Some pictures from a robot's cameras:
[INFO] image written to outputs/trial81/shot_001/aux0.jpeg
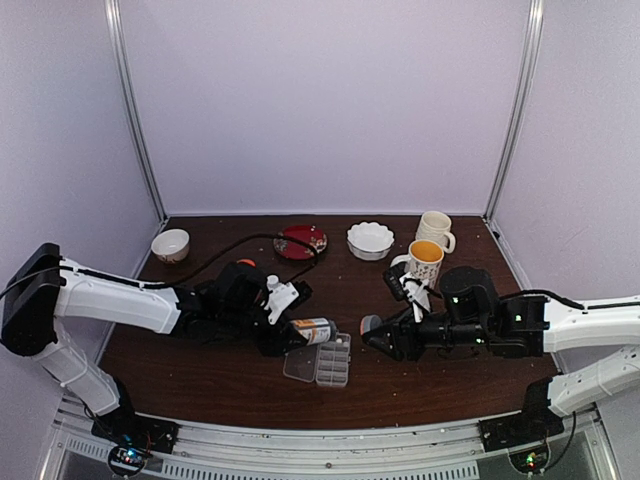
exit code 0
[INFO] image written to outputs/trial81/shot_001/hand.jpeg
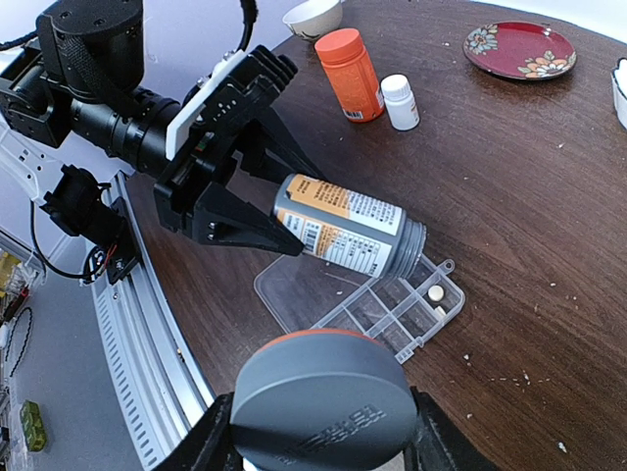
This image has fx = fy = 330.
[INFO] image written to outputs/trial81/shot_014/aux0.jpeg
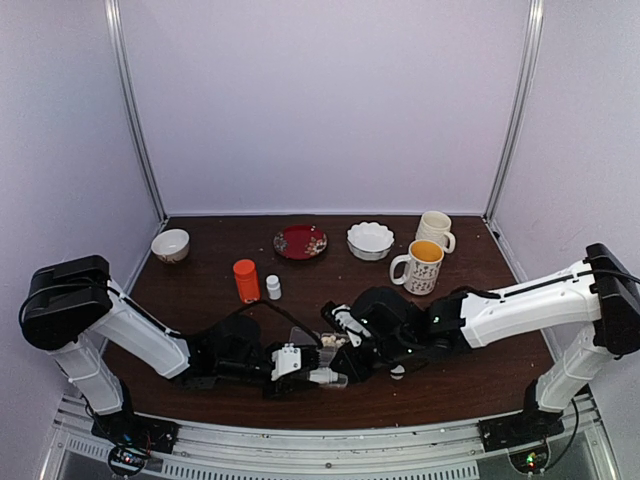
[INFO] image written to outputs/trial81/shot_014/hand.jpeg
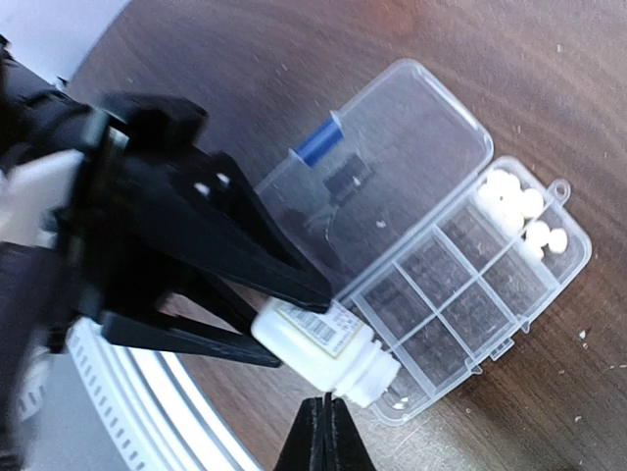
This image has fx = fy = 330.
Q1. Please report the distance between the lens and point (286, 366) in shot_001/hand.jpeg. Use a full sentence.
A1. Along the camera's viewing axis, point (286, 366) in shot_001/hand.jpeg is 7.3 cm out.

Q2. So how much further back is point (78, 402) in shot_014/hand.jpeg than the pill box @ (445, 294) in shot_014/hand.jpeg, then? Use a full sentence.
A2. Compared with the pill box @ (445, 294) in shot_014/hand.jpeg, point (78, 402) in shot_014/hand.jpeg is farther from the lens by 8.7 cm.

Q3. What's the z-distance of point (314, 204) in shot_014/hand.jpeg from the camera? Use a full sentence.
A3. The camera sees point (314, 204) in shot_014/hand.jpeg at a depth of 18.6 cm.

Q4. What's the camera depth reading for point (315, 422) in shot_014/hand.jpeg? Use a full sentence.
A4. The estimated depth of point (315, 422) in shot_014/hand.jpeg from the camera is 7.6 cm.

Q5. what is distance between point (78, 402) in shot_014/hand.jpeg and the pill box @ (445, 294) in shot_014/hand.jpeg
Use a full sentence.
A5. A straight line from point (78, 402) in shot_014/hand.jpeg to the pill box @ (445, 294) in shot_014/hand.jpeg would be 33.8 cm long.

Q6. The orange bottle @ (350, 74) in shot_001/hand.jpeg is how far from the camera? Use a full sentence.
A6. The orange bottle @ (350, 74) in shot_001/hand.jpeg sits 33.2 cm from the camera.

